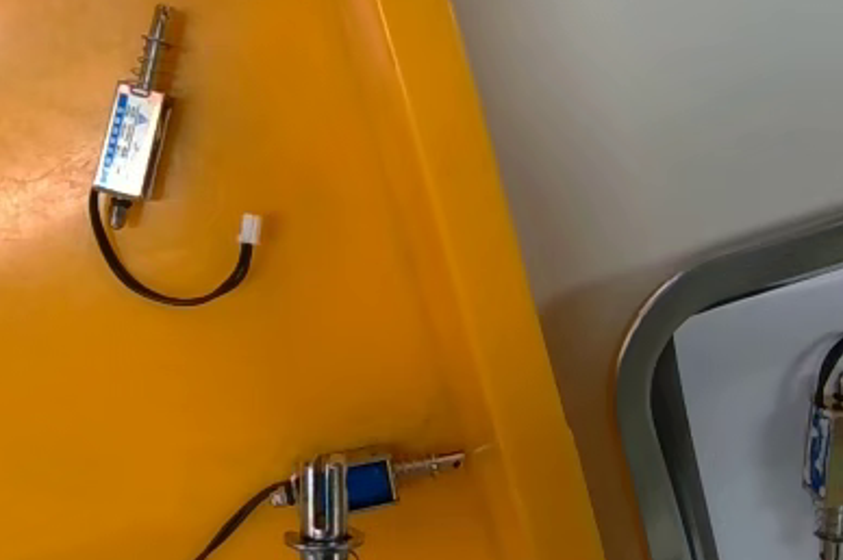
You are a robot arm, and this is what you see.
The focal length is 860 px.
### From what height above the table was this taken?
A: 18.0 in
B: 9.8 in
B: 9.8 in

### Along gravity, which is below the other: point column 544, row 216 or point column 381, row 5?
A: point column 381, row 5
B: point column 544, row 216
B: point column 544, row 216

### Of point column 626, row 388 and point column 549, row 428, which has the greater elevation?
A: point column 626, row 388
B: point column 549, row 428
B: point column 549, row 428

